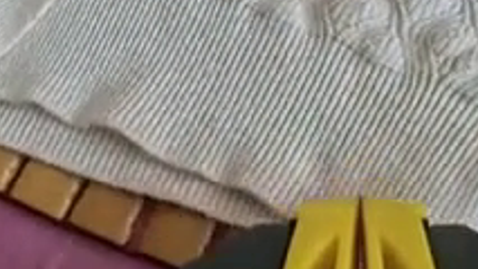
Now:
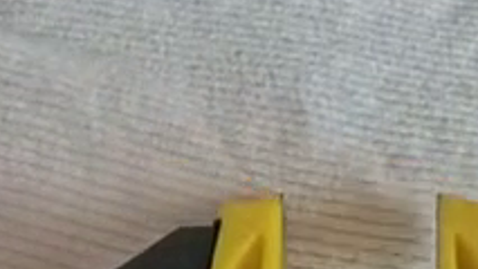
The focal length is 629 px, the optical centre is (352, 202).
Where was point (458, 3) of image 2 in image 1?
out of view
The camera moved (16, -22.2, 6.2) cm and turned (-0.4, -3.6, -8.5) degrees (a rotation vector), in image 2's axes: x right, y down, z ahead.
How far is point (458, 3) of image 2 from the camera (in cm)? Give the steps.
Same point in image 1: out of view, so can't triangulate
Estimated depth ≈ 27.3 cm
